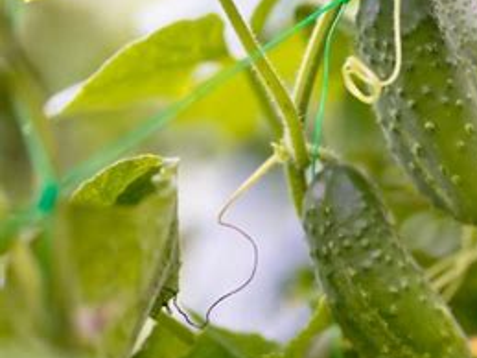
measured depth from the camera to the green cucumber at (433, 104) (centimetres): 68.7
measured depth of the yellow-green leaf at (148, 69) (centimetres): 77.4
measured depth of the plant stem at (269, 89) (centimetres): 66.3
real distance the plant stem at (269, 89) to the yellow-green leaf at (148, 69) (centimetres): 12.6
